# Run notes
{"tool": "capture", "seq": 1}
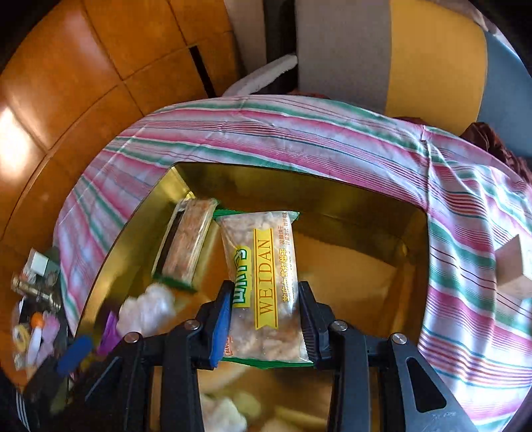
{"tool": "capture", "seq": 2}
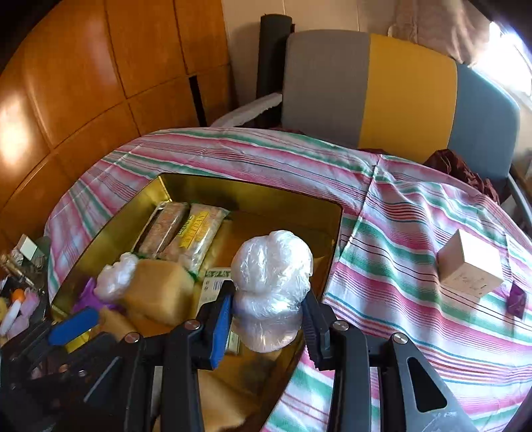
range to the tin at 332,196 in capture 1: 6.8in.
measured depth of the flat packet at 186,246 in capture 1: 7.8in.
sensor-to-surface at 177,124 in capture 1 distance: 15.8in.
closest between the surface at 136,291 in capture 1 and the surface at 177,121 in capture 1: The surface at 136,291 in capture 1.
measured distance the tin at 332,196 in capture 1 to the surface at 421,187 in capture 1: 5.2in.
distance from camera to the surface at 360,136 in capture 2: 28.2in.
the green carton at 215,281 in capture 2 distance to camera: 6.6in.
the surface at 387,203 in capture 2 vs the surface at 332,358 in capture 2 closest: The surface at 332,358 in capture 2.
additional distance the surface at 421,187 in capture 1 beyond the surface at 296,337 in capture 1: 3.7in.
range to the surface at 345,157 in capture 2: 13.3in.
